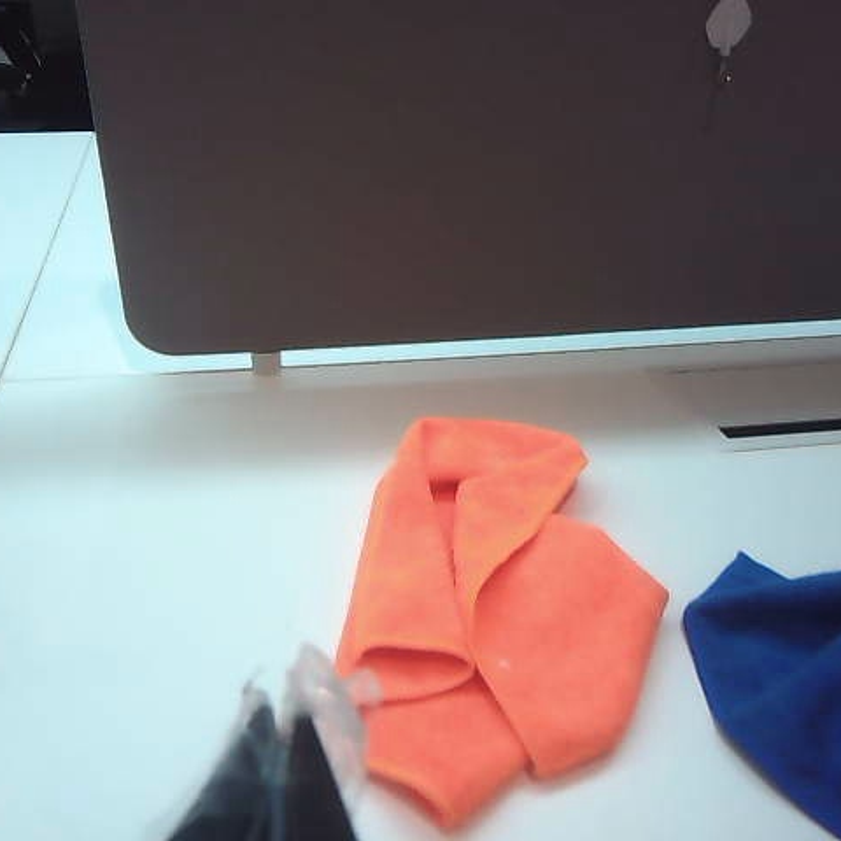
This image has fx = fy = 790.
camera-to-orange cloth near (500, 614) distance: 403 millimeters
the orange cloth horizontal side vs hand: right
